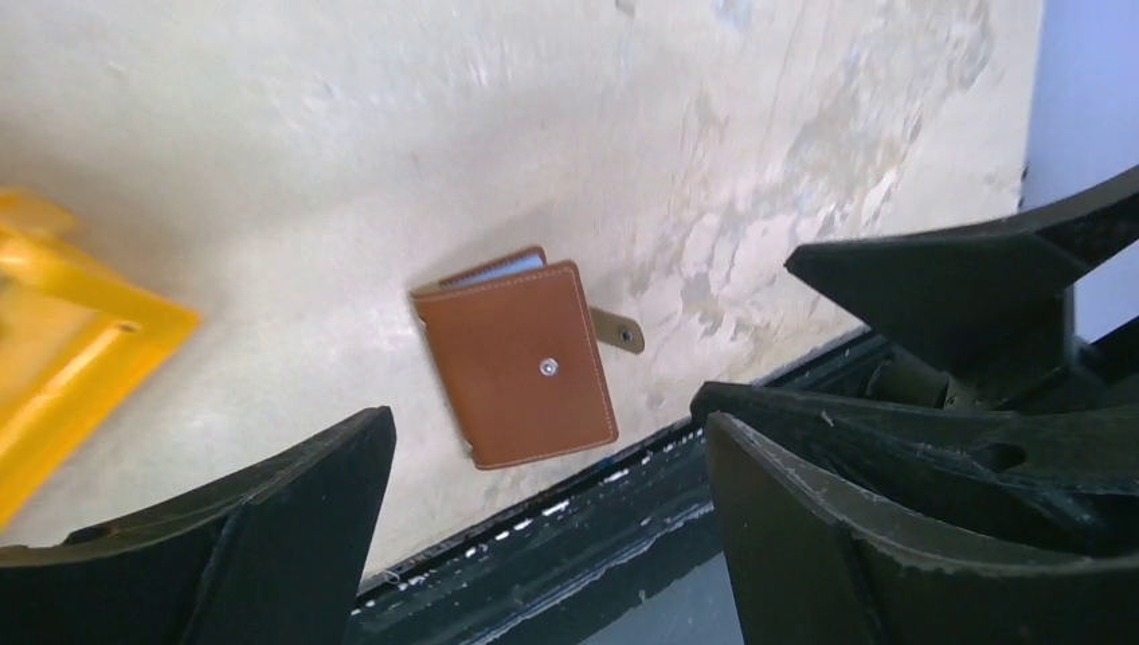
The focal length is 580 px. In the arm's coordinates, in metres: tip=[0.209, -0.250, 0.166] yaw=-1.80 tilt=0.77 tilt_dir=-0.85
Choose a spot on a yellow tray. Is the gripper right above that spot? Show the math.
Yellow tray: pixel (101, 319)
Spot straight below the gripper: (401, 308)
Error right in the image ≈ -0.108 m
Error up in the image ≈ 0.015 m
Image right, in the arm's axes = (cos(yaw), sin(yaw)) = (cos(-1.80), sin(-1.80)) = (-0.227, -0.974)
Image up, in the arm's axes = (-sin(yaw), cos(yaw)) = (0.974, -0.227)
Move = error right × image right + error up × image up = -0.108 × (-0.227, -0.974) + 0.015 × (0.974, -0.227) = (0.039, 0.102) m
Target = tip + move = (0.209, -0.250) + (0.039, 0.102) = (0.248, -0.148) m
Length of the move = √(0.039² + 0.102²) = 0.109 m
Lined up (within 0.02 m)? 0.109 ≥ 0.02, so no
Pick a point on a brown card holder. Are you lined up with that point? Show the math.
Brown card holder: pixel (512, 328)
Spot straight below the gripper: (401, 308)
Error right in the image ≈ 0.046 m
Error up in the image ≈ -0.009 m
Image right, in the arm's axes = (cos(yaw), sin(yaw)) = (cos(-1.80), sin(-1.80)) = (-0.227, -0.974)
Image up, in the arm's axes = (-sin(yaw), cos(yaw)) = (0.974, -0.227)
Move = error right × image right + error up × image up = 0.046 × (-0.227, -0.974) + (-0.009) × (0.974, -0.227) = (-0.019, -0.043) m
Target = tip + move = (0.209, -0.250) + (-0.019, -0.043) = (0.190, -0.293) m
Length of the move = √((-0.019)² + (-0.043)²) = 0.047 m
Lined up (within 0.02 m)? 0.047 ≥ 0.02, so no
